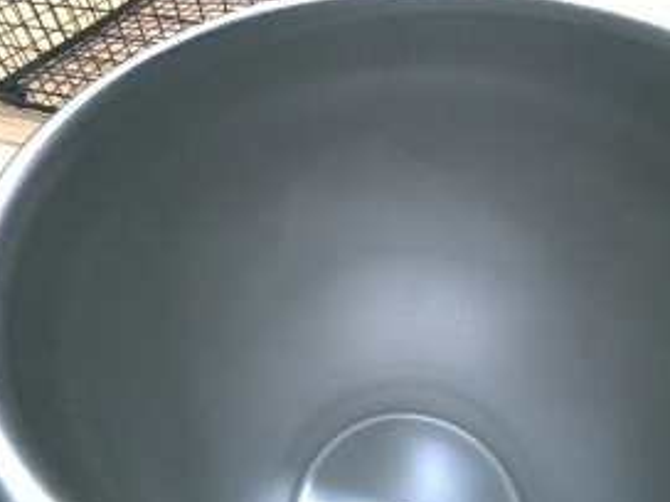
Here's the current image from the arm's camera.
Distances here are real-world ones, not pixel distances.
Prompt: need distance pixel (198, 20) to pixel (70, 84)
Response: I'd say 10.6 centimeters.

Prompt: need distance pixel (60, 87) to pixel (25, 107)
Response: I'd say 2.6 centimeters.

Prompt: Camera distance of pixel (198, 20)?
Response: The camera is 40.1 centimeters from pixel (198, 20).

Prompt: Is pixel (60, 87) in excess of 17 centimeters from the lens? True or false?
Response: true

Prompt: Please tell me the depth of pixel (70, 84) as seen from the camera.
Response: 35.4 centimeters from the camera.

